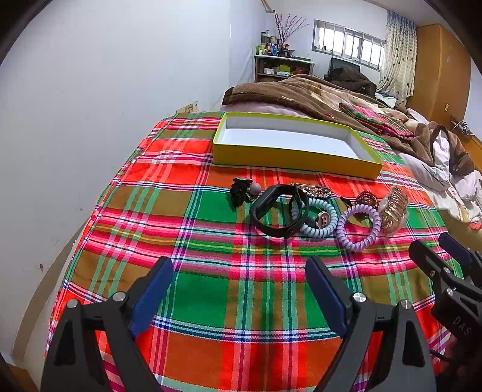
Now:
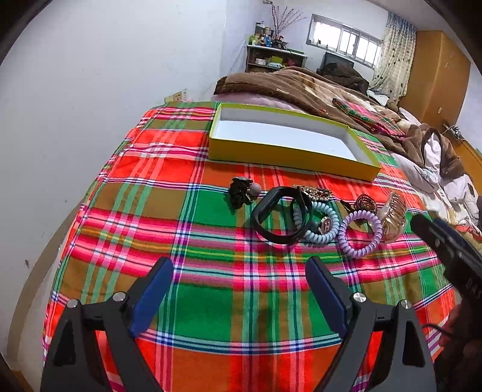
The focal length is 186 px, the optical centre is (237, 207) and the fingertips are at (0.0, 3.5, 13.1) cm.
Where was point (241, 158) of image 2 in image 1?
[244, 161]
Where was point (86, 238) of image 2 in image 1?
[99, 234]
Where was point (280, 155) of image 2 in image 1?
[282, 157]
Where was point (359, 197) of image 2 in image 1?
[361, 193]
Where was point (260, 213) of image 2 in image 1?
[257, 209]
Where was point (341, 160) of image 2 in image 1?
[342, 158]
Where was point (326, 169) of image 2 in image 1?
[327, 169]
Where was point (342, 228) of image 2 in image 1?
[341, 222]
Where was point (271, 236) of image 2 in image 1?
[268, 229]
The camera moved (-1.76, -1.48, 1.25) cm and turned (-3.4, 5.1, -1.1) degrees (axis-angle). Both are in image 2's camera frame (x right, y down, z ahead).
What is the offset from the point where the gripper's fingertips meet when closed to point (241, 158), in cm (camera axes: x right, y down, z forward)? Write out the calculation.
Same point in image 1: (244, 161)
Lens distortion: small
Corrected for the turn = (244, 161) rotated by (3.4, -5.1, 1.1) degrees = (228, 149)
Shift in x = 228 - 241 = -13 px
Pixels from centre = 228 - 237 = -9 px
Depth = (focal length * move right - pixels from centre * move ahead) / shift = (186 * (-1.76) - (-9) * 1.25) / (-13) = (-327.36 - (-11.25)) / (-13) = -316.11 / (-13) = 24.3 cm
Right of the camera ~ 0.4 cm
Down from the camera ~ -6.6 cm
Offset = (right, down, depth) - fingertips = (0.4, -6.6, 24.3) - (0.0, 3.5, 13.1) = (0.4, -10.1, 11.2) cm
Between the fingers? no
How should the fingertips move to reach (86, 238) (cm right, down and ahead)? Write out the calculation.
Same point in image 1: (99, 234)
Lens distortion: too large to triangulate
Depth ~ 14.5 cm
Right of the camera ~ -16.0 cm
Down from the camera ~ 3.3 cm
Offset = (right, down, depth) - fingertips = (-16.0, 3.3, 14.5) - (0.0, 3.5, 13.1) = (-16.0, -0.2, 1.4) cm
Between the fingers? no
